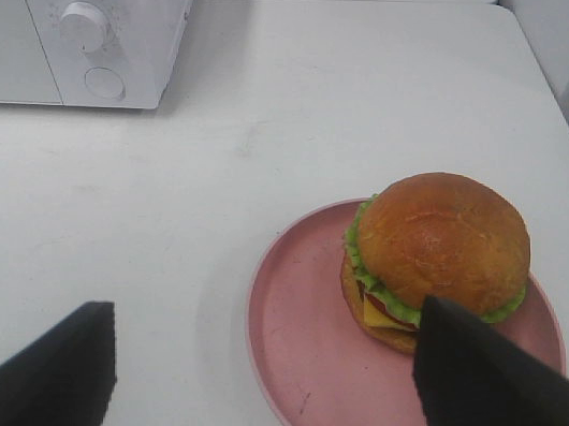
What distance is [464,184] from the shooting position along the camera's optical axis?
0.34 meters

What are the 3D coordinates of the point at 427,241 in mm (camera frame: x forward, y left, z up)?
(318, -84, -17)

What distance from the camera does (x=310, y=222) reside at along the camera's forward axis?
419 mm

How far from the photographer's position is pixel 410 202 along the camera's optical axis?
0.34 meters

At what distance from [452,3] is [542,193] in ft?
1.05

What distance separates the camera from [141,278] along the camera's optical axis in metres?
0.41

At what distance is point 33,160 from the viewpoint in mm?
490

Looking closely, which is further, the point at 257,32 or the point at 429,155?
the point at 257,32

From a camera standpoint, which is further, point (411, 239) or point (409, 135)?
point (409, 135)

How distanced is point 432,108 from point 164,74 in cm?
27.2

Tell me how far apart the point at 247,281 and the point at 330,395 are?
105mm

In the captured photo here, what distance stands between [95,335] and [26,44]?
1.453 ft

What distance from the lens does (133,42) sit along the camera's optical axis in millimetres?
458

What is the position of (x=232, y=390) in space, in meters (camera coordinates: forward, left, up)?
(0.358, 0.035, -0.117)

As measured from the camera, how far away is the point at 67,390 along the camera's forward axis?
0.303ft

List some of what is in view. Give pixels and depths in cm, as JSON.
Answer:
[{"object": "burger", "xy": [438, 250], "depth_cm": 31.5}, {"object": "round pink plate", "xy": [309, 370], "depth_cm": 36.6}]

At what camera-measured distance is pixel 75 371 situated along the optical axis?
0.313 ft

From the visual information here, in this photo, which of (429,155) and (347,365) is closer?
(347,365)
